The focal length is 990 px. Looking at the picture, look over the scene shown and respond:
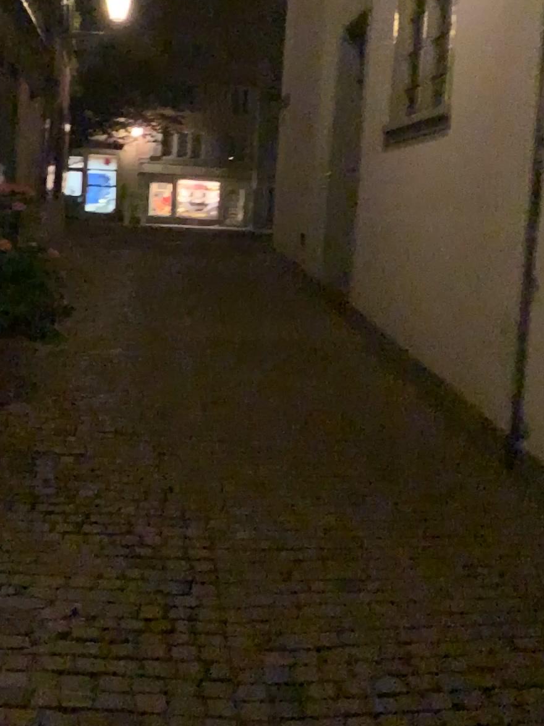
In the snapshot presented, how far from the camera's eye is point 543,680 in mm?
3167

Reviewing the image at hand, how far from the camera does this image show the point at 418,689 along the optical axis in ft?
10.2

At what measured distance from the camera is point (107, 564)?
3809 millimetres

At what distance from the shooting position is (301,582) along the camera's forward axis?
378 centimetres

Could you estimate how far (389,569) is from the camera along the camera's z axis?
154 inches

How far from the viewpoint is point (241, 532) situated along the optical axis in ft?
13.9

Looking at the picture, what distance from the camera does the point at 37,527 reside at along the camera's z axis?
4079mm

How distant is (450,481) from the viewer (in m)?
4.91

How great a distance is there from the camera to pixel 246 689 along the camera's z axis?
306 centimetres

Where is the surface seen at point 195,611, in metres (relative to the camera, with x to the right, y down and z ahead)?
(-0.27, 0.85, 3.51)
